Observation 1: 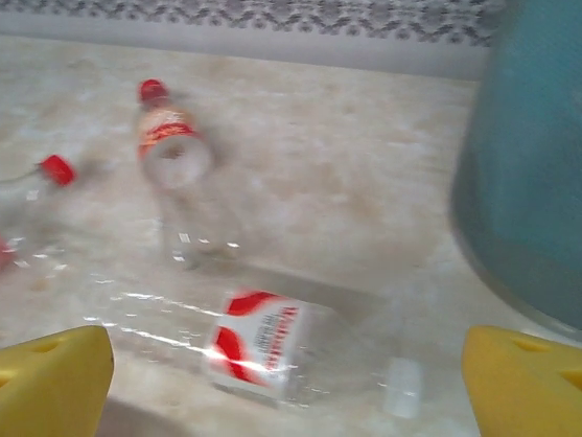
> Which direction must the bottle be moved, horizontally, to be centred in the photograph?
right
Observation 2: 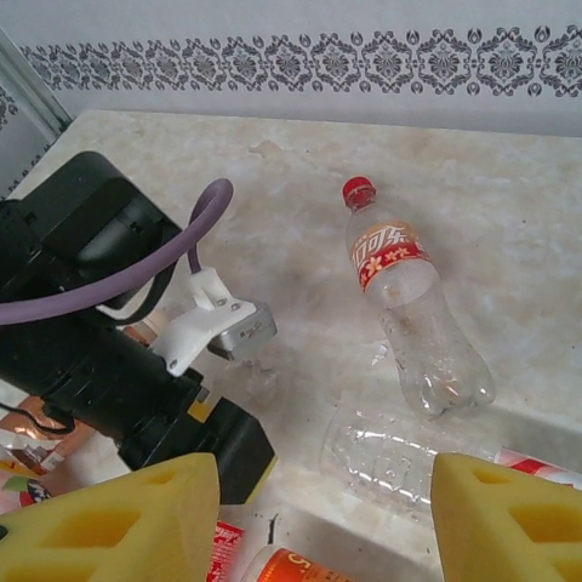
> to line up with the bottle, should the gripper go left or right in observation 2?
right
